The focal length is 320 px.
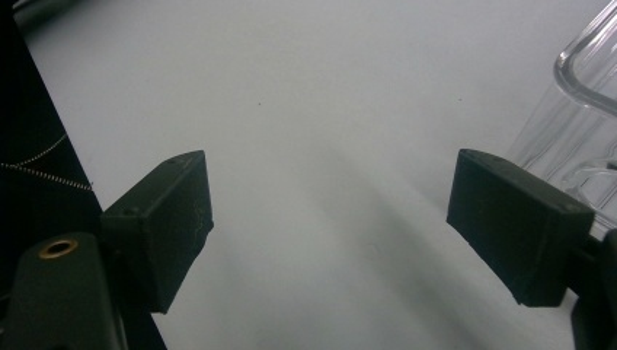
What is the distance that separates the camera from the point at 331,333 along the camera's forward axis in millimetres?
132

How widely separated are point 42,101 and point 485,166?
1.063ft

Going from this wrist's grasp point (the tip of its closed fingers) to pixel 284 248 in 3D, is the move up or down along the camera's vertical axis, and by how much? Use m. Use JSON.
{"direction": "down", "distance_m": 0.029}

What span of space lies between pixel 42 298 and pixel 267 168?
0.402ft

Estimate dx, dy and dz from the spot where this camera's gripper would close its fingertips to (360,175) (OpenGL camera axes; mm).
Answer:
(17, 6, -45)

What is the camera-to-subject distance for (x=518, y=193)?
7.3 centimetres

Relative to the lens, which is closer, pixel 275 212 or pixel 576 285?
pixel 576 285

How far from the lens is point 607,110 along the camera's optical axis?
2.87 inches

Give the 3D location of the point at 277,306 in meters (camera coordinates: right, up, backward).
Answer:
(-0.014, -0.059, -0.141)

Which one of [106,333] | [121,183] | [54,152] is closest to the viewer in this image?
[106,333]

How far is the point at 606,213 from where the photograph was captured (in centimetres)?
12.3

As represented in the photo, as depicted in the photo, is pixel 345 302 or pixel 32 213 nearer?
pixel 345 302

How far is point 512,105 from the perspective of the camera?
5.98 inches

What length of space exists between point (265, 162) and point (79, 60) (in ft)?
0.69

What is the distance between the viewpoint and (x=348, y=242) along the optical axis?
145mm

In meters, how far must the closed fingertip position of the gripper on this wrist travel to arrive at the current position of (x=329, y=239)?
0.04

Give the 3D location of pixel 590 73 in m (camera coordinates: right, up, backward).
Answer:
(0.133, 0.048, -0.148)

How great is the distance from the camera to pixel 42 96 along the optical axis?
0.860ft

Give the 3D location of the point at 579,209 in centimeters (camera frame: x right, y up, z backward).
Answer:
(5.6, -0.7, -6.5)

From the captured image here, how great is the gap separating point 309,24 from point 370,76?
0.210ft

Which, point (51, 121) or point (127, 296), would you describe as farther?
point (51, 121)

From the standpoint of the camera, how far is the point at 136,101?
0.22 m

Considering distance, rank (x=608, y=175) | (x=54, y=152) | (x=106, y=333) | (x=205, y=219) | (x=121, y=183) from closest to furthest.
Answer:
1. (x=106, y=333)
2. (x=205, y=219)
3. (x=608, y=175)
4. (x=121, y=183)
5. (x=54, y=152)

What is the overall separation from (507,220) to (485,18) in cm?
15.0

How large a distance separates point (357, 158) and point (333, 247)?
0.05m

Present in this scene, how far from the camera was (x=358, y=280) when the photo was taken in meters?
0.14

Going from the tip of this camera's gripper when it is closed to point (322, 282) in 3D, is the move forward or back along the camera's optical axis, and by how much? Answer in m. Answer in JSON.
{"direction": "forward", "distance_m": 0.029}
